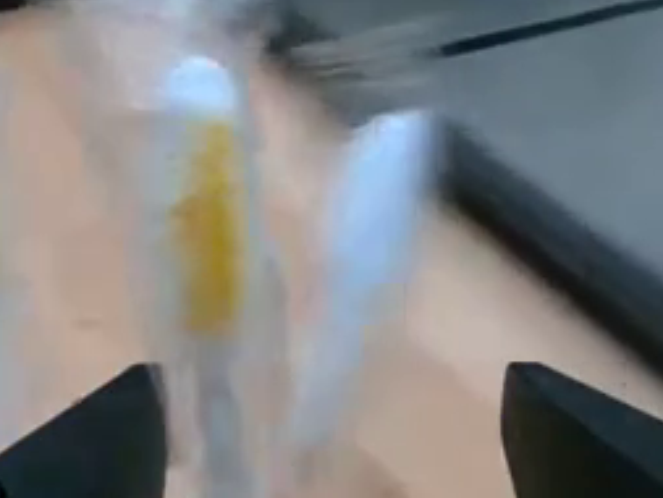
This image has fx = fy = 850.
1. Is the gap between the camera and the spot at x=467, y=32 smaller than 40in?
Nope.
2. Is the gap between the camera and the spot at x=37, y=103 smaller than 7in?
Nope.
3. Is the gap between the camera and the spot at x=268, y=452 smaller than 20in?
Yep.
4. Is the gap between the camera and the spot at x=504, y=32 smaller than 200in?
Yep.
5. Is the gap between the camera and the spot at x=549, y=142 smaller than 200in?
Yep.
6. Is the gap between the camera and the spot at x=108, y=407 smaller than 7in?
Yep.
